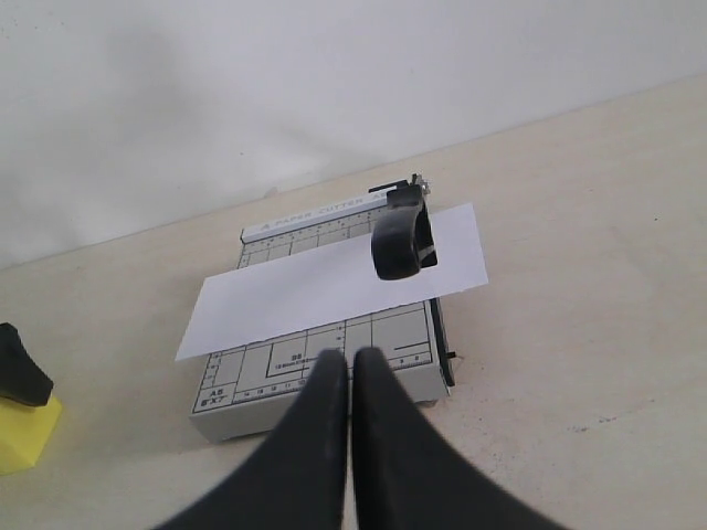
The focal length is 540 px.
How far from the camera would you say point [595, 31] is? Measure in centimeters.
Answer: 56.0 centimeters.
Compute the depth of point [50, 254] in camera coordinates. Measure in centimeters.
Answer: 77.0 centimeters.
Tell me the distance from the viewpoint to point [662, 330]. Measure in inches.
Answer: 13.8 inches.
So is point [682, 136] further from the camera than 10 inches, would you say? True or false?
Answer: True.
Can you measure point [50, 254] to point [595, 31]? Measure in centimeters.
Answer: 74.0 centimeters.
